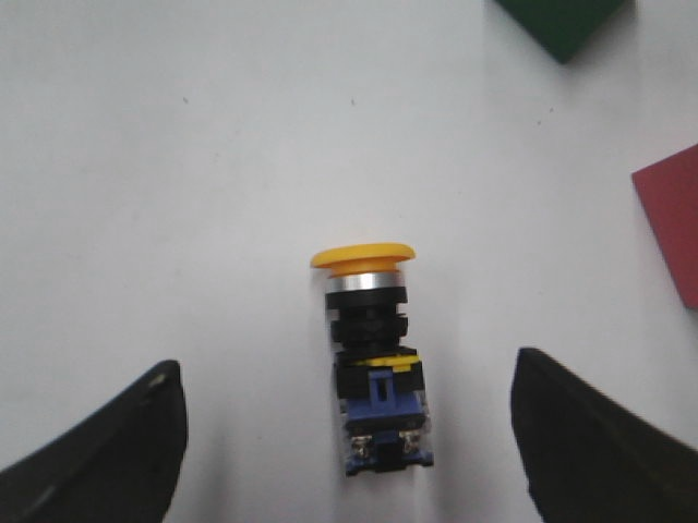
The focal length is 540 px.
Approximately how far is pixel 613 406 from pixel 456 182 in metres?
0.138

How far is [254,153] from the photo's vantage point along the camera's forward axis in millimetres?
209

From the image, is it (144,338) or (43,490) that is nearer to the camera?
(43,490)

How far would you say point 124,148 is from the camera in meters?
0.205

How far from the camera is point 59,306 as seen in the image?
7.76 inches

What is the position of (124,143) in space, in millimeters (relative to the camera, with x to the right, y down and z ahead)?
(-84, -40, 205)

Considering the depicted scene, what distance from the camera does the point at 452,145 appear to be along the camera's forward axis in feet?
0.709

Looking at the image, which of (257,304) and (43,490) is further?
(257,304)

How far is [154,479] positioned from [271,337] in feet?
0.351

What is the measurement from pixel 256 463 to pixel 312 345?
47 mm

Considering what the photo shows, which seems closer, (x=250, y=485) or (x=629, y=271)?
(x=250, y=485)

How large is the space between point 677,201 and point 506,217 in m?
0.064

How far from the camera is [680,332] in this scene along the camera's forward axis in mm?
216

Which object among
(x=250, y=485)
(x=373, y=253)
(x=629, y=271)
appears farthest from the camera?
(x=629, y=271)

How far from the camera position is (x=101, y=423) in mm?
87

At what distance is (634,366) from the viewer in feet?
0.699

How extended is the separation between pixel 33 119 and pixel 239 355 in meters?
0.118

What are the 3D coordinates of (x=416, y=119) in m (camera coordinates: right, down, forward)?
(0.028, -0.052, 0.216)

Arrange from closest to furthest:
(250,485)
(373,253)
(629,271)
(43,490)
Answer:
(43,490) < (373,253) < (250,485) < (629,271)

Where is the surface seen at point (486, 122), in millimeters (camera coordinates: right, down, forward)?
(57, -51, 218)

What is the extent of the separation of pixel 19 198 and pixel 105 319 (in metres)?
0.055

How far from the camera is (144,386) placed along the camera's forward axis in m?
0.099

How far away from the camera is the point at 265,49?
0.700 feet
